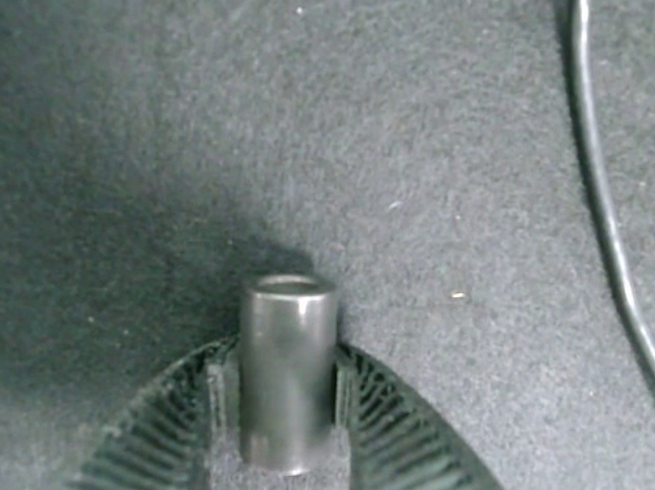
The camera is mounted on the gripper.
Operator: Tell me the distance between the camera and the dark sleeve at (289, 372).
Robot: ~0.112m
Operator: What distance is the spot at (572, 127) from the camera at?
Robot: ~0.123m
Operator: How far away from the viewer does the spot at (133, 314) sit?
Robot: ~0.122m
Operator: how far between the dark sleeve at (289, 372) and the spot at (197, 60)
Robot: ~0.063m
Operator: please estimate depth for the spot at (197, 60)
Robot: ~0.116m
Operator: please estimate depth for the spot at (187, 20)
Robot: ~0.115m
